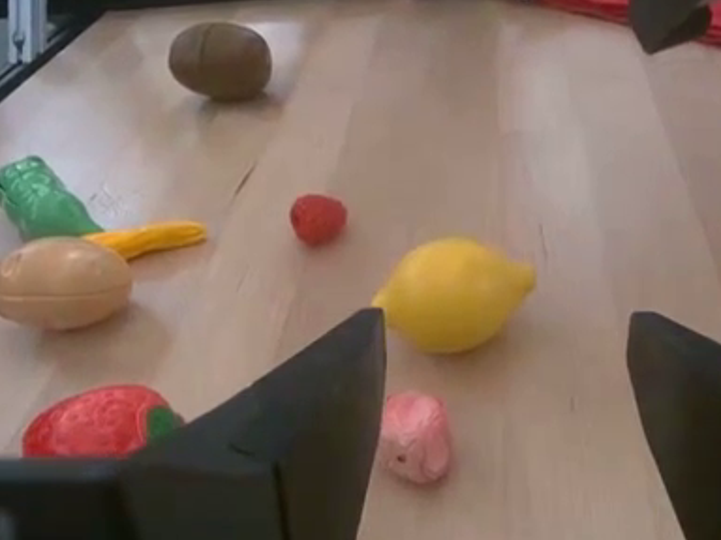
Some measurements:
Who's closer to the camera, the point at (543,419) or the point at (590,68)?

point at (543,419)

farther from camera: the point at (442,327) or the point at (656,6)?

point at (442,327)

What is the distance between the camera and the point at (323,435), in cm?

7.4

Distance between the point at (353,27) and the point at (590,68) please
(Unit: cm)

20.2

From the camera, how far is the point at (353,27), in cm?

49.6

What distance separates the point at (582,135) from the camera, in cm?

33.3

